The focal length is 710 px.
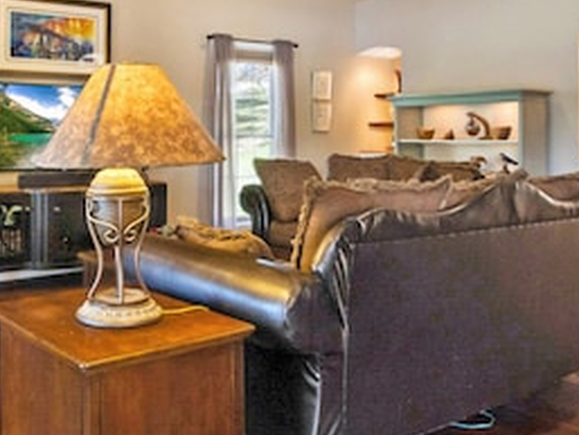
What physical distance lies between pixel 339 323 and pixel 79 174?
400 centimetres

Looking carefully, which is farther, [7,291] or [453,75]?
[453,75]

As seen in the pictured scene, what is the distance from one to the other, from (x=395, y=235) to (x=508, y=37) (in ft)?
19.1

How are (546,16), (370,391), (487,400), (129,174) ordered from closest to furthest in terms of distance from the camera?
(129,174) < (370,391) < (487,400) < (546,16)

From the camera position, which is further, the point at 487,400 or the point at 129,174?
the point at 487,400

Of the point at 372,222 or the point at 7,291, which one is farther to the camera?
the point at 7,291

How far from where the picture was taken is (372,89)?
29.8 ft

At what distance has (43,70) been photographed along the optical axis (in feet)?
19.0

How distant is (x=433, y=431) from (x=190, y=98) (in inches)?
190

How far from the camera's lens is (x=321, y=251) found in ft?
7.66

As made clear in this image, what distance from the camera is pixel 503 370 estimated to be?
3110mm

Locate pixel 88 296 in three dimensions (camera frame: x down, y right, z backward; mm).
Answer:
(256, -655, -2259)

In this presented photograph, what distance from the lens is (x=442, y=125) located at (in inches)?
332

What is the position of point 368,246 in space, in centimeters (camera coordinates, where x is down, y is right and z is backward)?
(9, 24, -239)

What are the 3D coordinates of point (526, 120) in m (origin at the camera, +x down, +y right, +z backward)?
(-0.96, 2.20, -7.26)

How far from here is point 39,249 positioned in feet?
17.9

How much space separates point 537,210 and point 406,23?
18.8ft

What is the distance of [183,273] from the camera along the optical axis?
102 inches

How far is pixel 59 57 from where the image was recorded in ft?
19.4

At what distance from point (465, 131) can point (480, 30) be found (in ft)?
3.62

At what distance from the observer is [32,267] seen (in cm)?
543

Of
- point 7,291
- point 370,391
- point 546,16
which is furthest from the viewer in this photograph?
point 546,16

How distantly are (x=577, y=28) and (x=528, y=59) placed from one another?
0.54m
